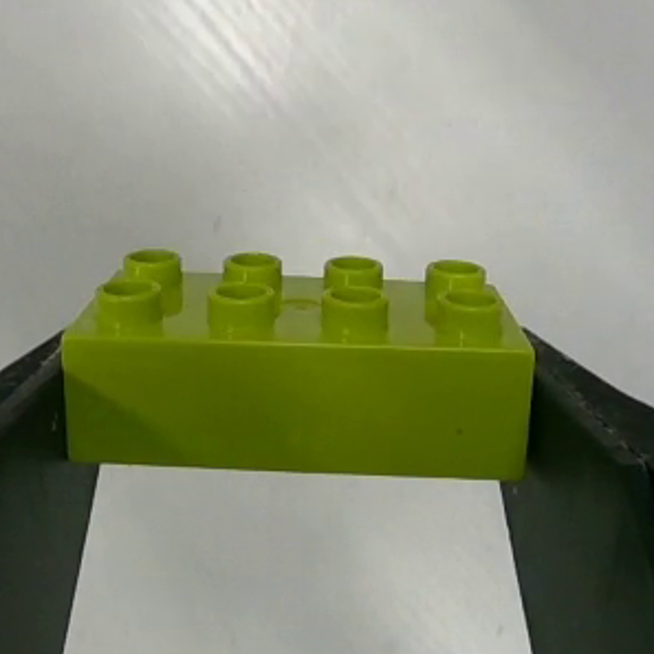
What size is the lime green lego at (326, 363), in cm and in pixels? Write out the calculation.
True span ~ 6.4 cm
Endpoints: (62, 354), (531, 371)
Apparent span = sqrt((531 - 62)**2 + (371 - 354)**2) = 469 px
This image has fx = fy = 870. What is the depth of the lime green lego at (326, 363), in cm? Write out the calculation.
Depth = focal length * true span / apparent span = 870 * 6.4 / 469 = 11.9 cm
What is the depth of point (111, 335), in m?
0.12
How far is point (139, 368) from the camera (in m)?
0.12
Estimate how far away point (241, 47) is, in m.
0.31
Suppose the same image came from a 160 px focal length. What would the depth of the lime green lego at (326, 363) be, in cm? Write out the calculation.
Depth = focal length * true span / apparent span = 160 * 6.4 / 469 = 2.2 cm
